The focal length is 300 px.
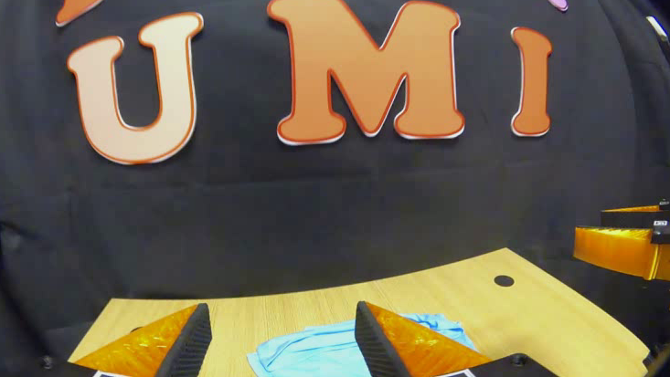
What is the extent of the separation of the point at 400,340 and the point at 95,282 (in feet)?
2.285

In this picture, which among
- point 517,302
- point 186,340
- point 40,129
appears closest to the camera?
point 186,340

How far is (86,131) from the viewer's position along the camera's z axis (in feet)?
1.224

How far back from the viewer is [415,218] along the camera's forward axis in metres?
0.616

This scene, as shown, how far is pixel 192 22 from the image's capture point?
0.352 meters

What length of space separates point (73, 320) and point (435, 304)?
881 mm

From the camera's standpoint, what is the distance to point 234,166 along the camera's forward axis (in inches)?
18.76

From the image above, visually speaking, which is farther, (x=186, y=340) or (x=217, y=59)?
(x=217, y=59)

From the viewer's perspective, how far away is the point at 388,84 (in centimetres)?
47.6

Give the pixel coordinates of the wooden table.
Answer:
(548,326)

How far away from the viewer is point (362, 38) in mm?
432

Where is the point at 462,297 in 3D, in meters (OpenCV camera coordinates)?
(0.307, 0.276, 0.589)

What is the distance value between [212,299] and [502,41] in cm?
95.5

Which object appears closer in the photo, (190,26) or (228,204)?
(190,26)

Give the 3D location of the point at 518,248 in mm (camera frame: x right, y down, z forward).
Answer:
(588, 203, 771)

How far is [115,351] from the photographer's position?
0.235 ft

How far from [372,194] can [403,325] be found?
0.451 metres

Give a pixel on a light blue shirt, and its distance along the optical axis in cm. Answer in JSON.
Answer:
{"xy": [324, 376], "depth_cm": 38.9}

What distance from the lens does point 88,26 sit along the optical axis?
0.962 ft
